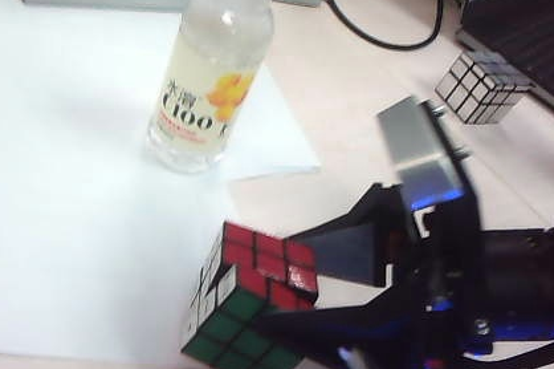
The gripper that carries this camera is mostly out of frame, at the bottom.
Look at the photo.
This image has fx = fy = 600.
Prompt: Camera view: the white paper sheet at (27, 231) left or right of the gripper?
Response: left

Prompt: Does aligning the hand with the bottle at (223, 39) involve moving right?
Response: Yes.

Prompt: How far should I advance the hand so its fingertips are level with the white paper sheet at (27, 231)? In metres, please. Leave out the unit.
Response: 0.24

Prompt: Looking down the gripper's axis, how far ahead of the tips is the bottle at (223, 39)? In metres, please. Leave out the unit.
Response: 0.31

